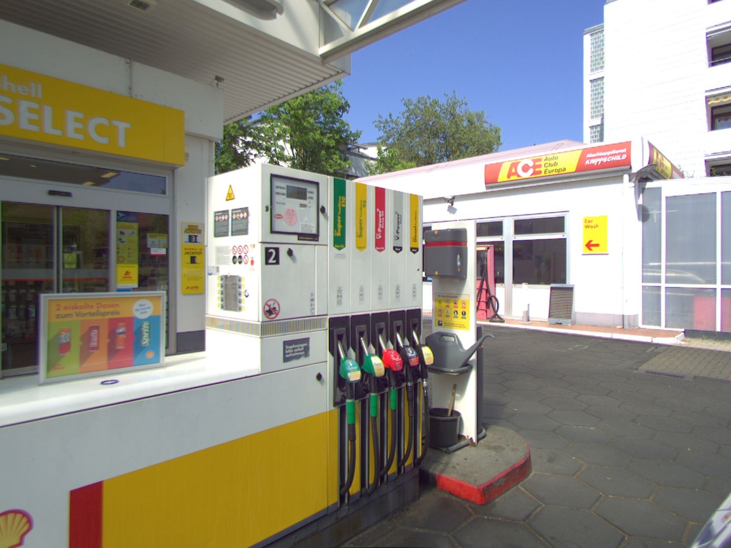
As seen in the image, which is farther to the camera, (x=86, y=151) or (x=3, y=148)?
(x=86, y=151)

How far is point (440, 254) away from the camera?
1524 cm

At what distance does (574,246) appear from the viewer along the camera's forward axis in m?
11.4

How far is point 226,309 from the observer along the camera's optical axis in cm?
233

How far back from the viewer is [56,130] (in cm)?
584

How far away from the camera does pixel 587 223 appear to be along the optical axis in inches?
443

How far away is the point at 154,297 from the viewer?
6.59 feet

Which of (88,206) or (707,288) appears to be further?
(707,288)

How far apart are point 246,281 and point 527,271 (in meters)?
16.4

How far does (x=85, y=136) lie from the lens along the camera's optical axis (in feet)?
19.8

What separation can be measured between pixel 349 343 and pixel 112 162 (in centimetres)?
515

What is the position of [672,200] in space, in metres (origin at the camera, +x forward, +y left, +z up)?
(10.40, -7.22, 1.66)

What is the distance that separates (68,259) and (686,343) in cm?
1090

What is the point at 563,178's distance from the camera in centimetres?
1143

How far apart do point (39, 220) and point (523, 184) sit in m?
11.3

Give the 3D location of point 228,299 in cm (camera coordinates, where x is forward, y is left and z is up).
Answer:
(231, 69, -12)

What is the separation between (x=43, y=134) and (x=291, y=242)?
5.22 m

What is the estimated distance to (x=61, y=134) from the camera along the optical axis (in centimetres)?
586

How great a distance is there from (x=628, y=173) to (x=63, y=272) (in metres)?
11.3

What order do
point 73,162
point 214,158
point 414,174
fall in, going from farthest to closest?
point 414,174
point 214,158
point 73,162

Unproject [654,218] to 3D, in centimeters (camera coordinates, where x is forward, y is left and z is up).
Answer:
(1054, -688, 128)

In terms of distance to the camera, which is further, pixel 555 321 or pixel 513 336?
pixel 555 321

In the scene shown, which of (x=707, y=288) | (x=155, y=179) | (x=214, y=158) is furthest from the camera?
(x=707, y=288)
